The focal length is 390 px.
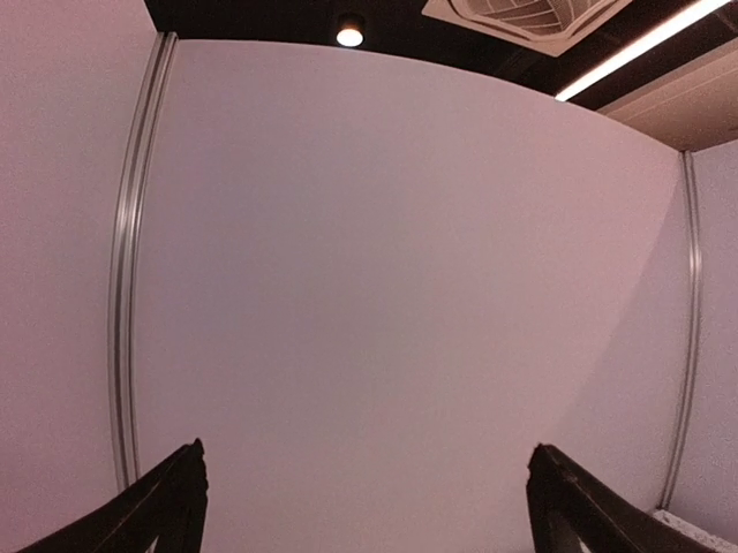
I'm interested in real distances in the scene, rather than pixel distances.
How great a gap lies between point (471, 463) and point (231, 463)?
396 mm

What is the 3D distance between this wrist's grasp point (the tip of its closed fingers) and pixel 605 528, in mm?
60

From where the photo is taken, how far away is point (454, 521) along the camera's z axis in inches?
23.44

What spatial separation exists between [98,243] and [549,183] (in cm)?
74.4

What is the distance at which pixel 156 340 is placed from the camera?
0.516 metres

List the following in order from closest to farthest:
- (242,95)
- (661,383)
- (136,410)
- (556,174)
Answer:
(136,410)
(242,95)
(556,174)
(661,383)

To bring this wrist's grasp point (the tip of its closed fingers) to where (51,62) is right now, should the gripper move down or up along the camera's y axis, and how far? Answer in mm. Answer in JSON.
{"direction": "up", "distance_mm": 255}

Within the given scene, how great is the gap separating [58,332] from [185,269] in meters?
0.218

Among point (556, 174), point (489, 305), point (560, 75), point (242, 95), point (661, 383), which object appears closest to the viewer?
point (242, 95)

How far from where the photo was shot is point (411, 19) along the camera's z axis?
7.487ft

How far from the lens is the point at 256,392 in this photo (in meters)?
0.544

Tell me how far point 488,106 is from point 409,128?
167mm

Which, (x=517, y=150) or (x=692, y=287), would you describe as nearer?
(x=517, y=150)

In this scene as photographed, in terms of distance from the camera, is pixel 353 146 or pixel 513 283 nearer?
pixel 353 146

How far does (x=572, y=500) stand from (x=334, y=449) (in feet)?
1.804

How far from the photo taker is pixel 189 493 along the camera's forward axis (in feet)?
0.268

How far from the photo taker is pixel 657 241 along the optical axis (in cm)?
73.2

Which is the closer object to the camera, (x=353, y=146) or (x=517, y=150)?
(x=353, y=146)

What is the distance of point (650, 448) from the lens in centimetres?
71.0

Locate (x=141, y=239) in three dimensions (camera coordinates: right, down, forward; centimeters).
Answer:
(-33.4, -4.9, 51.9)

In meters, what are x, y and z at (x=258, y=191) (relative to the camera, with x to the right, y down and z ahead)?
(-0.159, -0.119, 0.560)

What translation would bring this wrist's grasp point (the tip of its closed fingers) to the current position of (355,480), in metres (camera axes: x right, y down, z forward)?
(-0.017, 0.280, 0.472)

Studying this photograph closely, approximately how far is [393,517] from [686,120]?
2.931m

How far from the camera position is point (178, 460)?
0.081 m

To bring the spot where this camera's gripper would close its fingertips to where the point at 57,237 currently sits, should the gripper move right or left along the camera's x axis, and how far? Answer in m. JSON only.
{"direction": "left", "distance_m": 0.334}

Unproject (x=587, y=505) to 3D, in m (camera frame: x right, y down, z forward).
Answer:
(0.045, 0.048, 0.062)

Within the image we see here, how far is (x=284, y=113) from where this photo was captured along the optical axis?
573mm
